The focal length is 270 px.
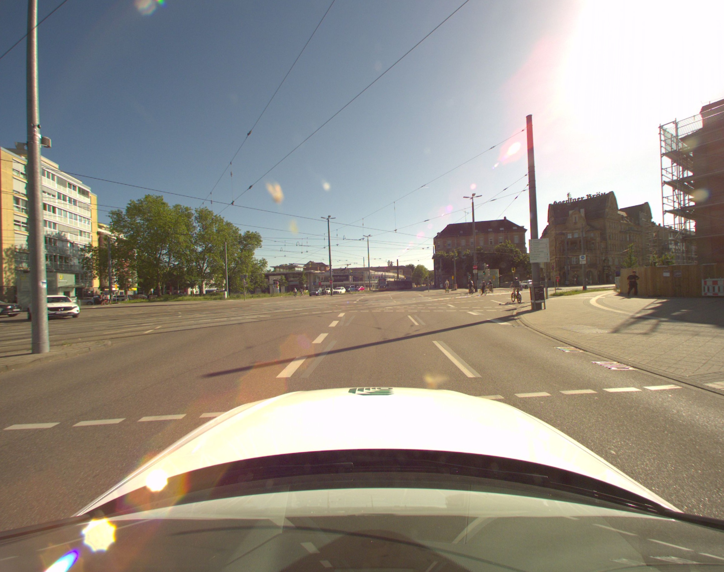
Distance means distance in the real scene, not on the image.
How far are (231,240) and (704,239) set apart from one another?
66998mm

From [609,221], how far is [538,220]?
8979 cm

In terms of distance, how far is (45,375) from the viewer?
202 inches

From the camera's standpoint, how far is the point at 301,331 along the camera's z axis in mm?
9646

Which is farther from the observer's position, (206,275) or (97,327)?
(206,275)

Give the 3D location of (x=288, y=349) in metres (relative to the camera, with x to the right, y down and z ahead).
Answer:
(-2.02, 1.66, 7.02)

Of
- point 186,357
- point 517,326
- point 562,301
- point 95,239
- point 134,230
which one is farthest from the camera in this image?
point 95,239

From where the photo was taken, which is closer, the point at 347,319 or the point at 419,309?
the point at 347,319

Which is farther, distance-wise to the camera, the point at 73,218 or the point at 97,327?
the point at 73,218

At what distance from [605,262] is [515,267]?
38984 millimetres

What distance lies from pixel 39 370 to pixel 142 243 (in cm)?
5727

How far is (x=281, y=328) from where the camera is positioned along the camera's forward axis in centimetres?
1042

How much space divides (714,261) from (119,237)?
7697 cm

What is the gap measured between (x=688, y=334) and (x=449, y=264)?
219ft

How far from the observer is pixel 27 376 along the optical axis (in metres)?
4.96

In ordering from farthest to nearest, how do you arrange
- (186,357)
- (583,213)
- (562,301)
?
(583,213) → (562,301) → (186,357)

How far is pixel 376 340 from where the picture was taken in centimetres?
779

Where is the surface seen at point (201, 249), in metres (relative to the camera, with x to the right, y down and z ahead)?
(-38.73, -8.04, 63.47)

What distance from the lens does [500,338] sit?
7.83 m

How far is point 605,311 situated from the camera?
1199cm

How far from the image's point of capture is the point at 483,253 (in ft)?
235

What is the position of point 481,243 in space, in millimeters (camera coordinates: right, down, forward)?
(33323, -11802, 79223)

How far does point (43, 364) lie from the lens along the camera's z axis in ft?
18.9
